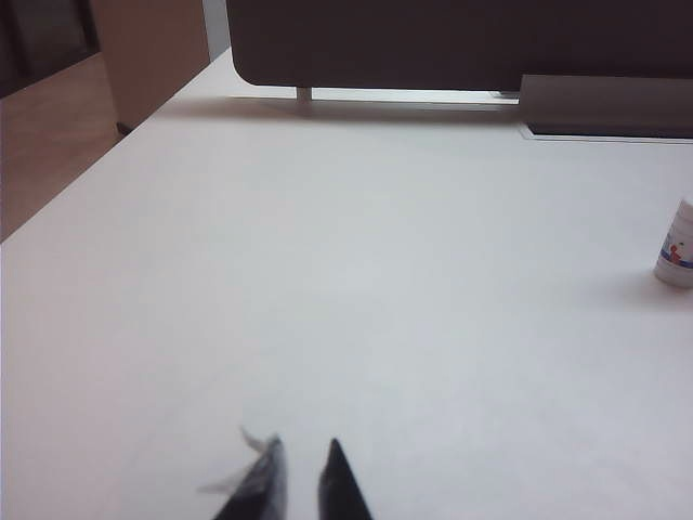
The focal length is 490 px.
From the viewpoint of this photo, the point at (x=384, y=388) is 284 mm away.
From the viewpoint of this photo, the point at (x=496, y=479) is 237 mm away.
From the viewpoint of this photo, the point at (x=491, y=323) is 332 mm away.
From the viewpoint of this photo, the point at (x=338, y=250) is 406 mm away.
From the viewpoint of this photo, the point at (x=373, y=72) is 715 mm away.
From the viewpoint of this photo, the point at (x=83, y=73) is 3525 mm away.
